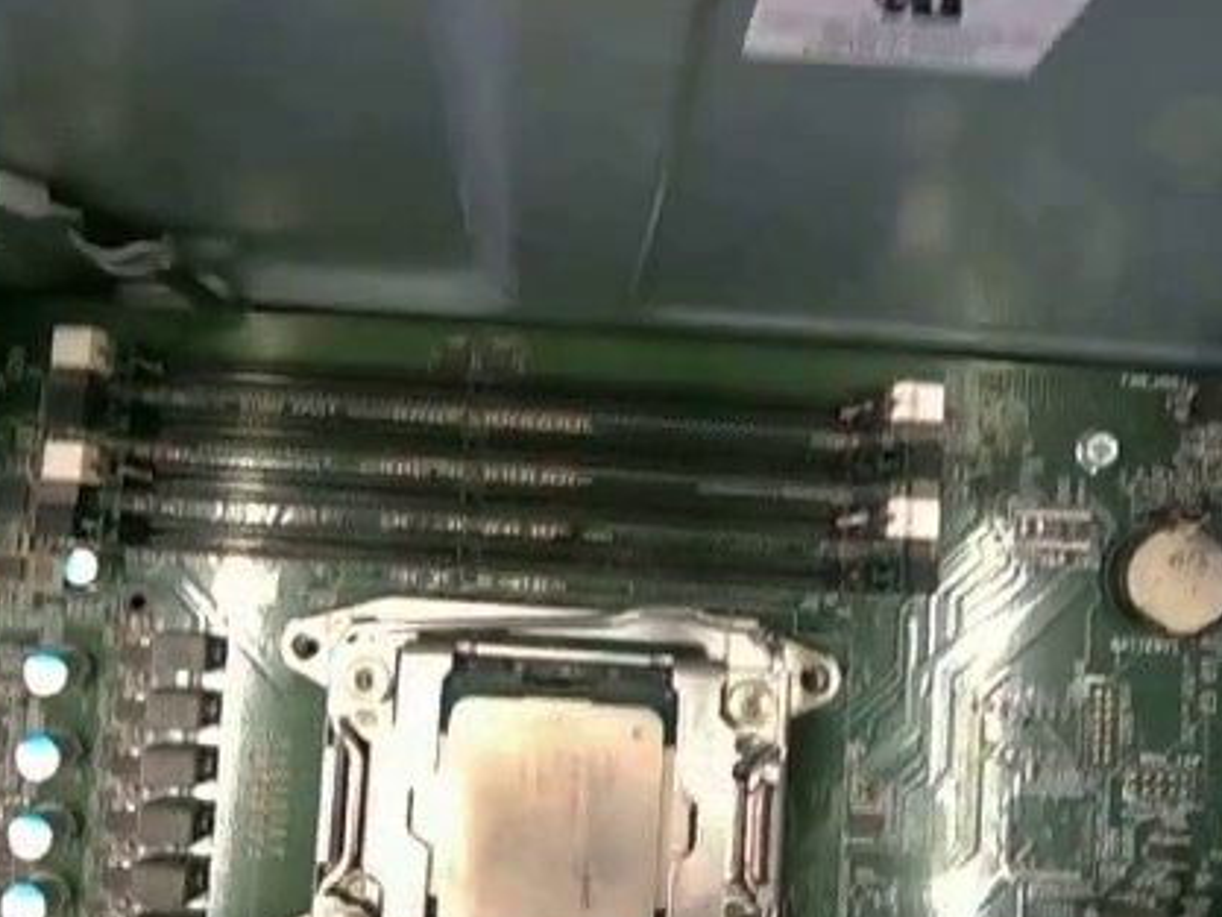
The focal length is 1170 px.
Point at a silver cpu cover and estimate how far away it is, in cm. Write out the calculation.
Location: (552, 774)
Edges: (320, 807), (780, 827)
Size in pixels = √((780 - 320)² + (827 - 807)²) = 460 px
Real size ≈ 8.2 cm
Depth = focal length × real size / size in pixels = 1170 × 8.2 / 460 = 20.9 cm
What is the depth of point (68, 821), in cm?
20.9
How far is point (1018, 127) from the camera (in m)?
0.13
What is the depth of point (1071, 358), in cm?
21.9
